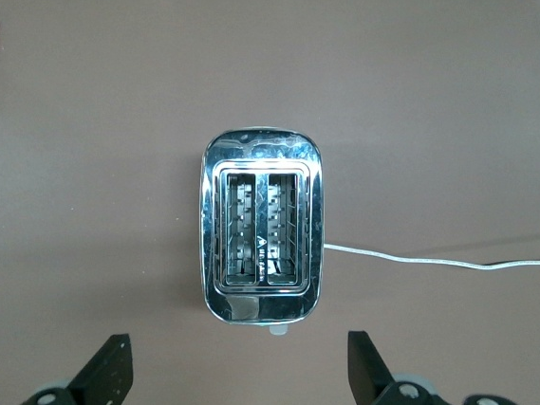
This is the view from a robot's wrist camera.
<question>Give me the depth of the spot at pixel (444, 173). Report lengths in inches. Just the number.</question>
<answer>26</answer>
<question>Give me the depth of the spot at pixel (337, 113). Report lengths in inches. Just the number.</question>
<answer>25</answer>
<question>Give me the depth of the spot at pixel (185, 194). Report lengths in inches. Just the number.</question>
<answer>25</answer>
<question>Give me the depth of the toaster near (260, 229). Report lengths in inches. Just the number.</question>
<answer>18</answer>
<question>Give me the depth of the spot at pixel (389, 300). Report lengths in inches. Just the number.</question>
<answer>26</answer>
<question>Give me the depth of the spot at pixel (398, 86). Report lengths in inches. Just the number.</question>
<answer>25</answer>
